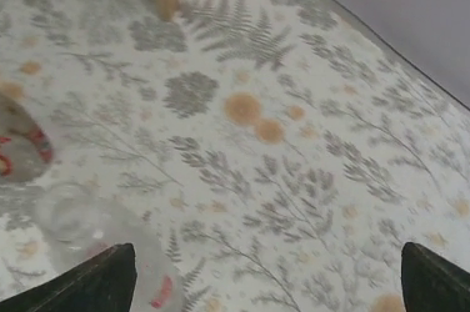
In an unaltered print of this photo, which half, left or right, should you tell a friend to check for the bottle at pixel (80,224)?
Answer: left
Would turning the camera to the left make the bottle at pixel (80,224) drift toward the edge of the frame?
Answer: no
